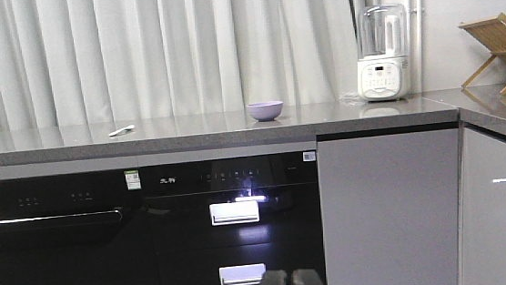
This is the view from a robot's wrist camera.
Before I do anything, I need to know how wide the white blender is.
Side to side, the width of the white blender is about 0.18 m.
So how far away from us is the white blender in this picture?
The camera sees the white blender at a depth of 1.72 m.
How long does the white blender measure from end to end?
Taking its longest dimension, the white blender measures about 0.35 m.
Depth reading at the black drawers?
In this image, the depth of the black drawers is roughly 1.51 m.
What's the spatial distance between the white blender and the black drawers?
The actual distance between the white blender and the black drawers is close to 0.89 m.
